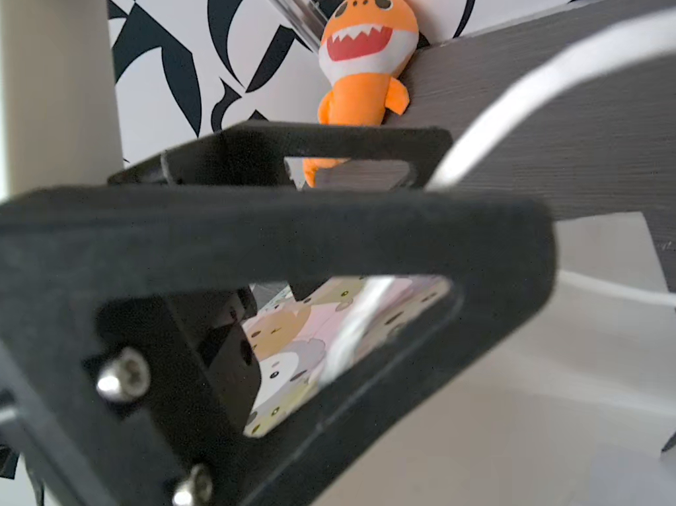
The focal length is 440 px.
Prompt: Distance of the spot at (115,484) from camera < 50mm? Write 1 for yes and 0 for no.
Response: 0

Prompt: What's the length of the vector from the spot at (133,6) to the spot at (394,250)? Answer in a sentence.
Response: In the real scene, the spot at (133,6) and the spot at (394,250) are separated by 653mm, point to point.

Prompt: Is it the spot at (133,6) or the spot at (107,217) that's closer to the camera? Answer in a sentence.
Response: For the spot at (133,6) versus the spot at (107,217), closer to the camera is the spot at (107,217).

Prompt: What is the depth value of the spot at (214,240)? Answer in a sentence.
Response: The spot at (214,240) sits 58mm from the camera.

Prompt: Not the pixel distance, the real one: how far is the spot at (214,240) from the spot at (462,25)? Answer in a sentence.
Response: The 3D distance between the spot at (214,240) and the spot at (462,25) comes to 612mm.

